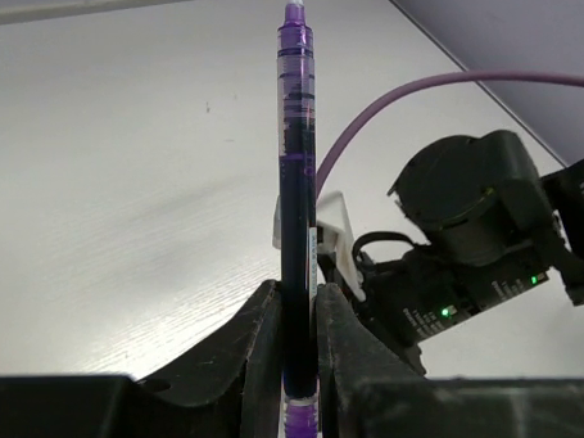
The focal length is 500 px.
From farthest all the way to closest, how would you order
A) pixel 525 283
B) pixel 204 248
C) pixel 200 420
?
pixel 204 248 > pixel 525 283 > pixel 200 420

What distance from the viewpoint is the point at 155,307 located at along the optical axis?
0.433 metres

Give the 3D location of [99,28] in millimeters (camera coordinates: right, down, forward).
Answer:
(-227, -225, 613)

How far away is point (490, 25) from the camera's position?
823 mm

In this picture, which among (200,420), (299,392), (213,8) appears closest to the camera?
(200,420)

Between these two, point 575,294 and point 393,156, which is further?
point 393,156

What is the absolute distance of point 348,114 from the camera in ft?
2.160

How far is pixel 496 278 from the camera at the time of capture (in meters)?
0.303

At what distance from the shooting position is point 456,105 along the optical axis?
752 millimetres

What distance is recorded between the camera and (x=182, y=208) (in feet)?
1.643

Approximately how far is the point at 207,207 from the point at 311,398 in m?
0.393

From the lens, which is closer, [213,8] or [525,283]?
[525,283]

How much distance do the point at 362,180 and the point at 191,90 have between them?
8.91 inches

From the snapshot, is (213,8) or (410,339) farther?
(213,8)

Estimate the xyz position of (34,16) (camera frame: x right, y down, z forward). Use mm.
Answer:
(-297, -234, 601)

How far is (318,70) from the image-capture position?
69.8cm

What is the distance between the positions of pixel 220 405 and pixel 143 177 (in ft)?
1.547

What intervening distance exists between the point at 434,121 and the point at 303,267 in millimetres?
635

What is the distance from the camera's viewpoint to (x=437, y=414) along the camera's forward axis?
3.2 cm

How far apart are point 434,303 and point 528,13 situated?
65.1 centimetres

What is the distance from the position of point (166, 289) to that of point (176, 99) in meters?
0.242

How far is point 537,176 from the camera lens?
0.264 m

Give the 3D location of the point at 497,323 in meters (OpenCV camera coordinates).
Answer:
(0.224, 0.113, 0.532)
